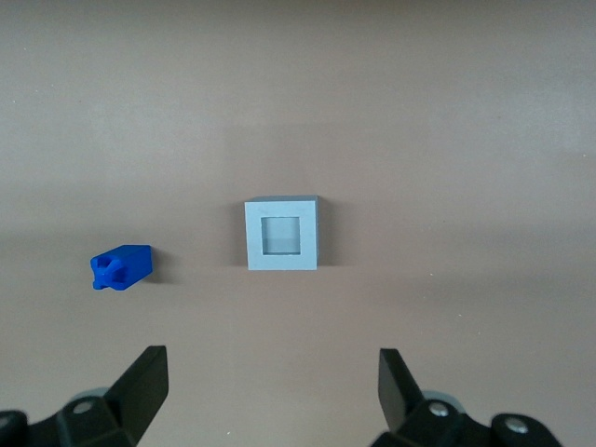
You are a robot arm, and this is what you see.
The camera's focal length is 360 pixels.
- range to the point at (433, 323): 551 millimeters
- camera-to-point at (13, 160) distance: 550 millimeters
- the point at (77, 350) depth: 596 millimeters
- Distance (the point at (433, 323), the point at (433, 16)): 442 millimeters
